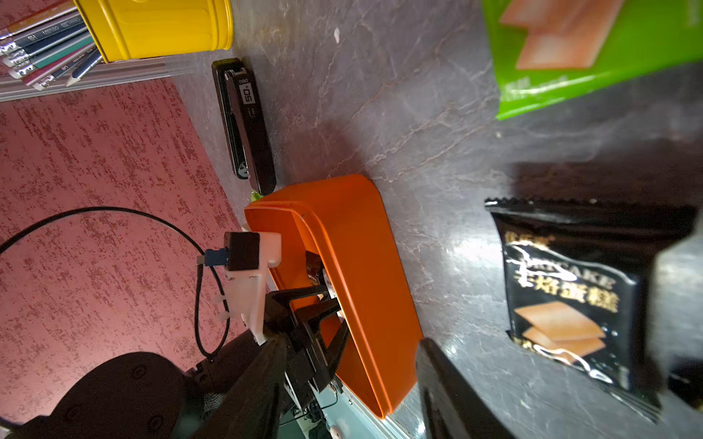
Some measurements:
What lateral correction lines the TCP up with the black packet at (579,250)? Right 8.2 cm
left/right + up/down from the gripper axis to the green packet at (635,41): Right 7.0 cm, up 9.6 cm
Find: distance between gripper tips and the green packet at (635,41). About 12.0 cm
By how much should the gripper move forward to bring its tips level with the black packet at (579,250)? About 1.1 cm
